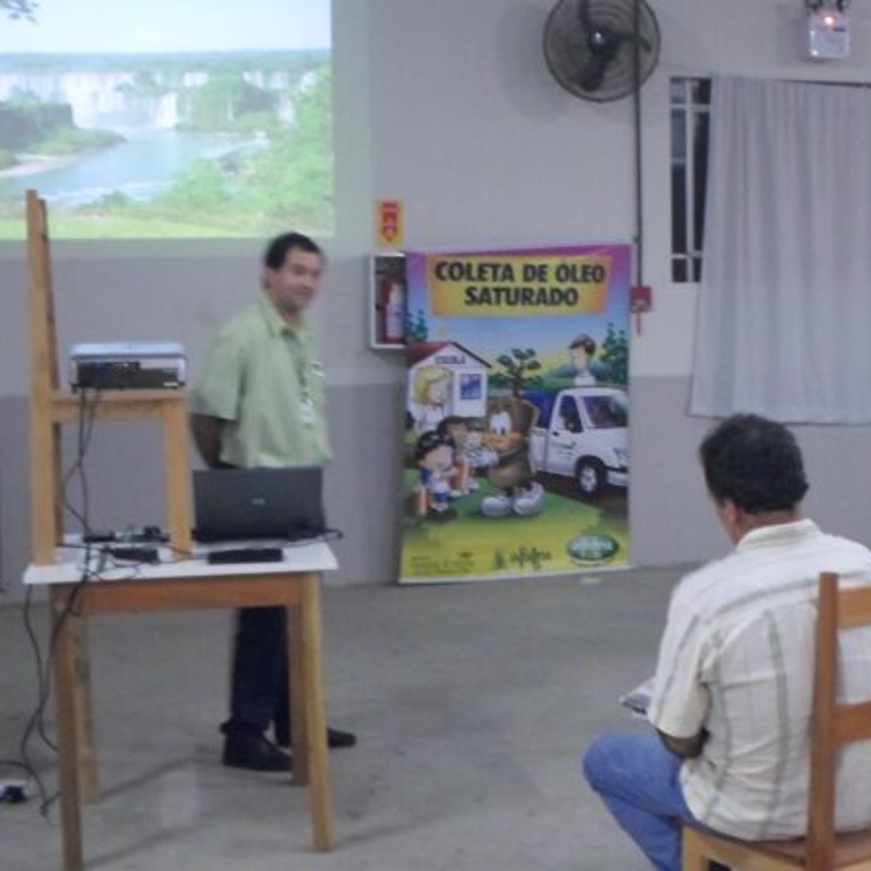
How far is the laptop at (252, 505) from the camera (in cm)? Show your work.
Endpoints: (193, 509), (324, 503)
Actual size ≈ 30.2 cm
Size in the image = √((324 − 193)² + (509 − 503)²) = 131 px
Focal length ≈ 1600 px
Depth = focal length × actual size ÷ size in the image = 1600 × 30.2 ÷ 131 = 368.9 cm
